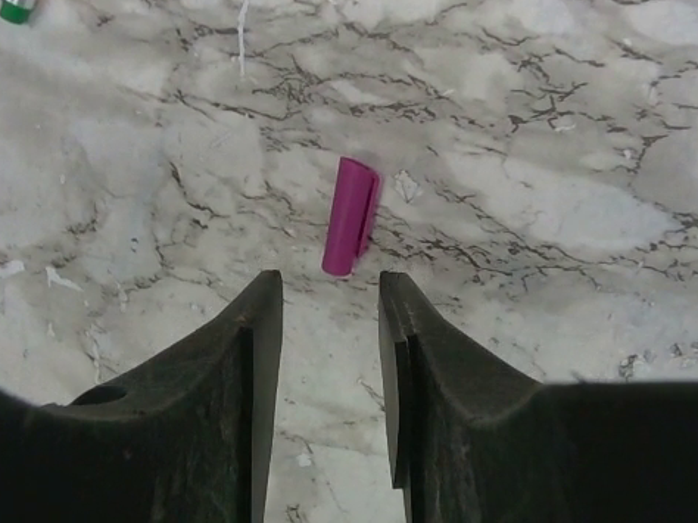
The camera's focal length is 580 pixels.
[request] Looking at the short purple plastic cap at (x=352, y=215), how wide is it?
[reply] 1.6 centimeters
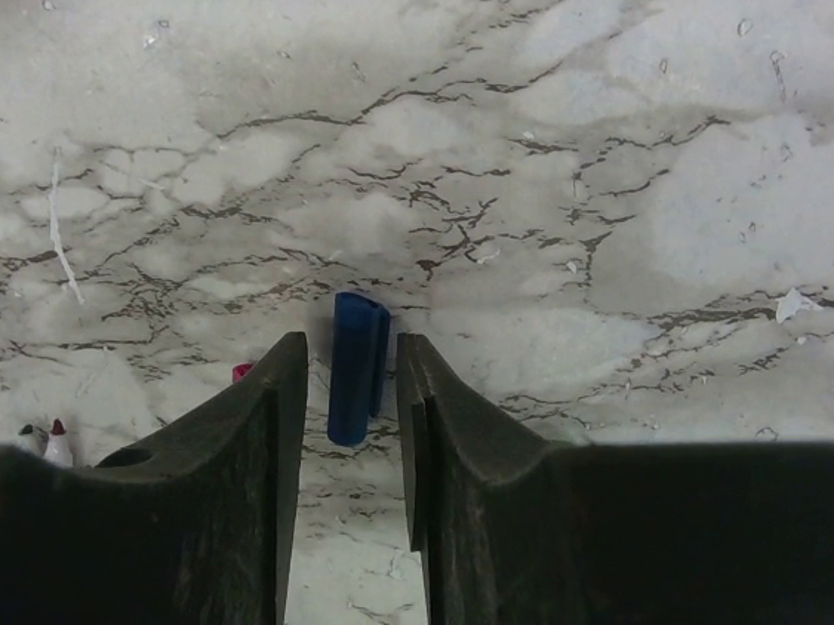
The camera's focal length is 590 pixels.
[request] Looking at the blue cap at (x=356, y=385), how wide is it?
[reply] 1.5 centimeters
